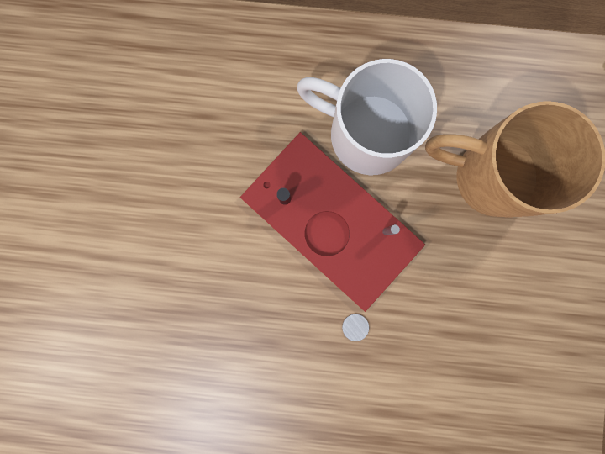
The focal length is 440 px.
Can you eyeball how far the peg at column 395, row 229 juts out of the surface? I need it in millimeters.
39

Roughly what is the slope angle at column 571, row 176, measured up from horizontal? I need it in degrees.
88

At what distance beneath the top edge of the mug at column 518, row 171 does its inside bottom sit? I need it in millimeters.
84

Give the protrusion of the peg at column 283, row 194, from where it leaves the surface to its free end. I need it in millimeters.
33

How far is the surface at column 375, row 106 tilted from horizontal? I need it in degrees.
0

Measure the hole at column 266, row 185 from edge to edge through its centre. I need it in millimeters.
6

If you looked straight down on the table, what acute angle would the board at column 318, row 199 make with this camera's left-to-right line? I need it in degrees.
42

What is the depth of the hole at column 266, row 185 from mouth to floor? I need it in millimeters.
3

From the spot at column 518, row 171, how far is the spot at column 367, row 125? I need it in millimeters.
144

